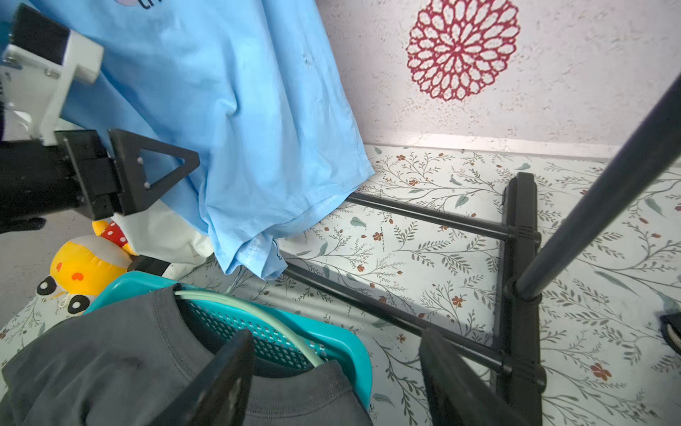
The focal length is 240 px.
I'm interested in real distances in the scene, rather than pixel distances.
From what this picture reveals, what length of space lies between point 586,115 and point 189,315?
2.167 ft

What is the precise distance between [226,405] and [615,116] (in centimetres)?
61.6

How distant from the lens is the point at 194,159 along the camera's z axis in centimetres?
27.0

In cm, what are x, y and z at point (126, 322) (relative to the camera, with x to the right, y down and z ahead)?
(-22.9, 11.5, 25.7)

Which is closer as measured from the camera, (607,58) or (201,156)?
(201,156)

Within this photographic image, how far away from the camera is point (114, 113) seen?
26.0 centimetres

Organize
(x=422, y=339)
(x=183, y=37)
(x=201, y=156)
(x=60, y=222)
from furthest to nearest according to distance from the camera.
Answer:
(x=60, y=222), (x=201, y=156), (x=183, y=37), (x=422, y=339)

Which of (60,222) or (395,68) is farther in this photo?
(60,222)

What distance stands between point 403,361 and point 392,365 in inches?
0.52

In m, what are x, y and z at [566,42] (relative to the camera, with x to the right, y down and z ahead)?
(0.339, -0.228, 0.350)

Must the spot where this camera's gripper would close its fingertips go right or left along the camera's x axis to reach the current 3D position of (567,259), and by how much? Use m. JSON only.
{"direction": "right", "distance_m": 0.194}

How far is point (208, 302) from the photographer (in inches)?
10.32

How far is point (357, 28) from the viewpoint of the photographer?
0.439 meters

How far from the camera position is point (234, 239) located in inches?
12.09

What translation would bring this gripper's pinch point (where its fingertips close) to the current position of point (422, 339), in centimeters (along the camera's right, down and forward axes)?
(3.4, -0.1, 0.2)

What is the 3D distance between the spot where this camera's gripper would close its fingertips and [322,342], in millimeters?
144

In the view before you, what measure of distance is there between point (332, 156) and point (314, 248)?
0.495 ft

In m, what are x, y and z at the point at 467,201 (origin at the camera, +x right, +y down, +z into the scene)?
(0.222, -0.011, 0.406)

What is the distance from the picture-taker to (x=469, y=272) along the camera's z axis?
33.2cm

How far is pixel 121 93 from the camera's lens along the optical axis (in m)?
0.272

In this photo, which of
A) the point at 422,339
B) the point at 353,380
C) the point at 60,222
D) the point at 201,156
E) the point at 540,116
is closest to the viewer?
the point at 422,339

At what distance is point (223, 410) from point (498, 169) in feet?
1.655

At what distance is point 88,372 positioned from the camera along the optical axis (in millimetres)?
226

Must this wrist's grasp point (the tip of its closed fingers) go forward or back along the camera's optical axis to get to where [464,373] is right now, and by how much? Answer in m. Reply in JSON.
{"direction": "back", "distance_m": 0.023}

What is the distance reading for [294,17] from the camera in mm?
283

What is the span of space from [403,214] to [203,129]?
0.314m

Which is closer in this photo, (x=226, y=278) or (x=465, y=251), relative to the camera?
(x=465, y=251)
